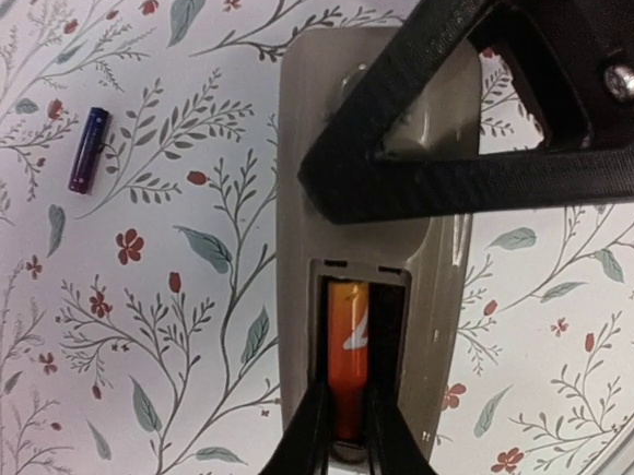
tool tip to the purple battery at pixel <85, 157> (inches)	6
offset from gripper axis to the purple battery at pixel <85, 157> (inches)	left 5 and up 2
